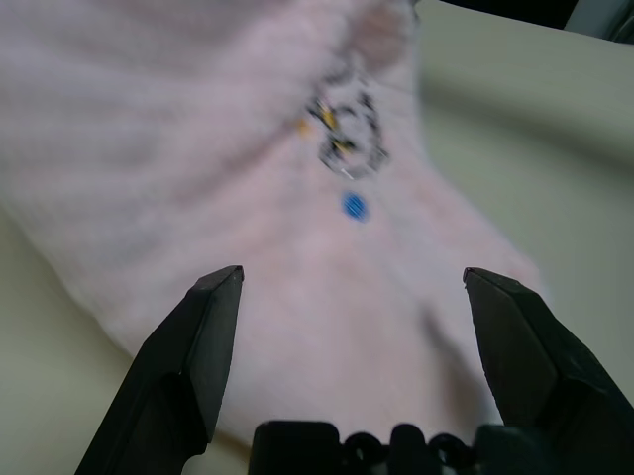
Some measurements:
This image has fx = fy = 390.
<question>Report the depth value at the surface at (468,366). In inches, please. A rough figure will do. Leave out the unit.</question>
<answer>6</answer>
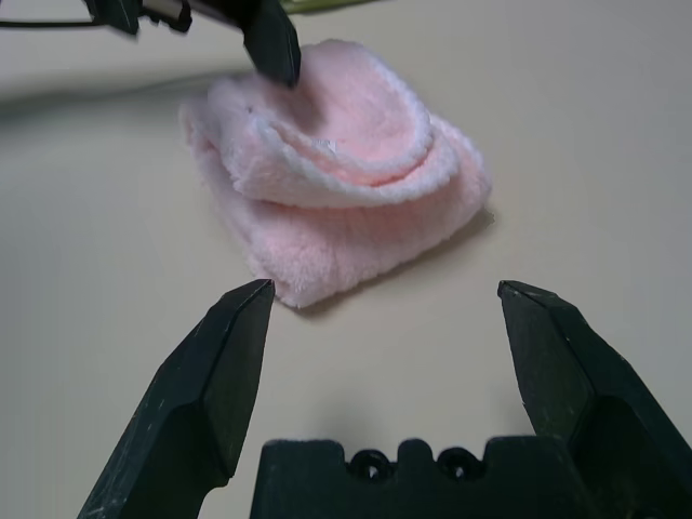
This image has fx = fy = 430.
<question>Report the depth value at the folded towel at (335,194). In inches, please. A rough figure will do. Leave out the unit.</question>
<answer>7</answer>
